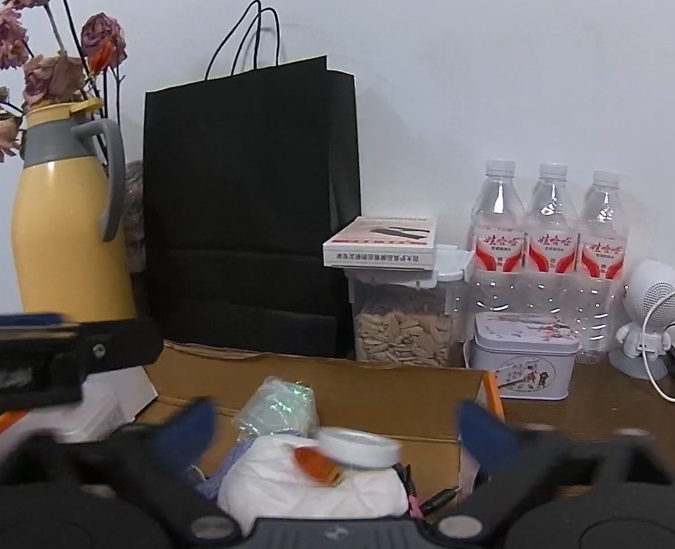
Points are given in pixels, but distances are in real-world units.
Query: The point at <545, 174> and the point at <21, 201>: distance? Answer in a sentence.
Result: The vector from the point at <545, 174> to the point at <21, 201> has a length of 57.8 centimetres.
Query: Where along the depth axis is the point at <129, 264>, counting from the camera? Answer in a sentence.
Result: The picture puts the point at <129, 264> at a depth of 49.9 centimetres.
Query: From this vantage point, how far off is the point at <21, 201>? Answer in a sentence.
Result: From where the picture was taken, the point at <21, 201> is about 35.9 centimetres away.
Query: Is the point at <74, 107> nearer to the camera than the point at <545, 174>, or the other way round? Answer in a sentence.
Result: Looking at the point at <545, 174> and the point at <74, 107>, the camera sits closer to the point at <74, 107>.
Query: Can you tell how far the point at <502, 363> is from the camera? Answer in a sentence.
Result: In camera coordinates, the point at <502, 363> has a depth of 37.8 centimetres.
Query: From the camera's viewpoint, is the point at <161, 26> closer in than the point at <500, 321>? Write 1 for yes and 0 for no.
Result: 0
